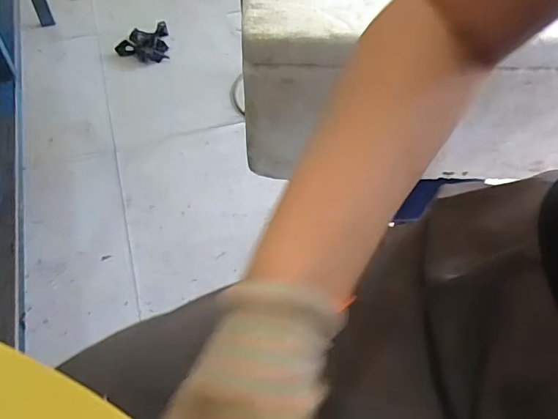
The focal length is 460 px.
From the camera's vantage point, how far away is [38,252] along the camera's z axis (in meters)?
1.058

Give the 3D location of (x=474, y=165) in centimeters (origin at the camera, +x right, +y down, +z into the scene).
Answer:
(23.6, -5.3, 55.4)

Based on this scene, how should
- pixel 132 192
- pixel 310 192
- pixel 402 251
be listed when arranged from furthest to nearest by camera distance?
pixel 132 192, pixel 402 251, pixel 310 192

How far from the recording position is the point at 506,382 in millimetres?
269

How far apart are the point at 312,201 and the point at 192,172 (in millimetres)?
964

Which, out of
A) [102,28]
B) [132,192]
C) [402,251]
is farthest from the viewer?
[102,28]

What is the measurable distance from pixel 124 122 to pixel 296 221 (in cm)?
127.9

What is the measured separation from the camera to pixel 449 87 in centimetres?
24.9

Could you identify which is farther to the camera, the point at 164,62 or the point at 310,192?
the point at 164,62

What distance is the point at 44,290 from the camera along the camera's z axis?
38.33 inches

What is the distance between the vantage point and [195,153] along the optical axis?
1.210 meters

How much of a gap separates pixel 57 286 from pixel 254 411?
37.19 inches

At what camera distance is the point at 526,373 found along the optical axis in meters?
0.261

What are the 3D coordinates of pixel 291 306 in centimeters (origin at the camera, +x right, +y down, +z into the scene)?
(0.5, 4.0, 19.1)

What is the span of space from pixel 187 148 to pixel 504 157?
2.762 ft

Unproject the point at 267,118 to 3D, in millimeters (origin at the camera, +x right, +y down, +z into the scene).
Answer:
(-12, -97, 489)

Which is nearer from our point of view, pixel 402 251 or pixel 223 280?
pixel 402 251

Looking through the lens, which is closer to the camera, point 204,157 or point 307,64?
point 307,64

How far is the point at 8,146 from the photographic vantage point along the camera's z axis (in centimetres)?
80.7

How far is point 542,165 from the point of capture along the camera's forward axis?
21.84 inches

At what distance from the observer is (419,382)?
33.2 centimetres

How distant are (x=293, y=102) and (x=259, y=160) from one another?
10.6cm

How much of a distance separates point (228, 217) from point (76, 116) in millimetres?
615
